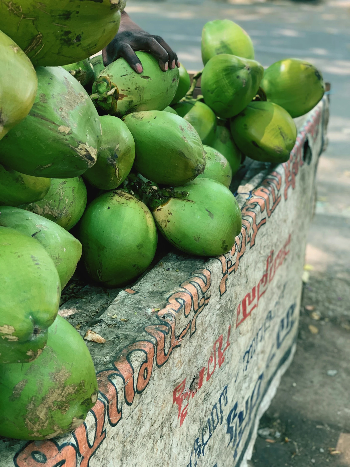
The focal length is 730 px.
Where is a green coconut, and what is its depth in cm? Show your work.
Position in the image: (116, 238)
Edges: (115, 286), (119, 190)
Span in the image = √((119 - 115)² + (286 - 190)²) = 96 px
Real span ≈ 21.0 cm
Distance = focal length × real span / span in the image = 730 × 21.0 / 96 = 159.7 cm
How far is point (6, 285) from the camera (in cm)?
112.3
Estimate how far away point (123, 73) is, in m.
1.712
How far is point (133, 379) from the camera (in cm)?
136.5
